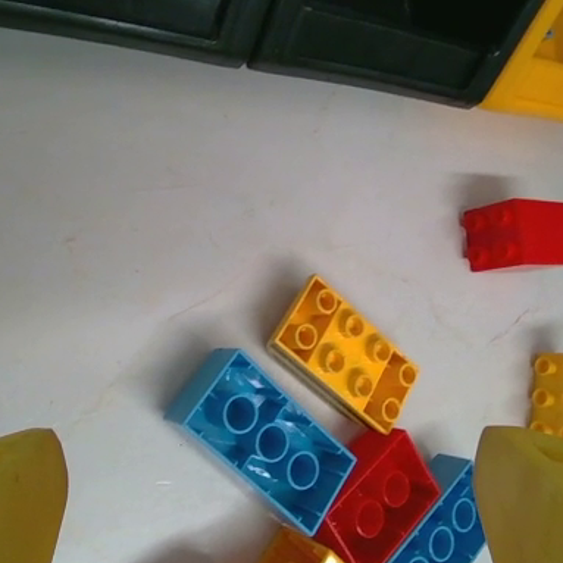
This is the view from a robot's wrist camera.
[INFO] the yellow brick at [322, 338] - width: 0.033 meters
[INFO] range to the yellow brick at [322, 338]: 0.218 meters
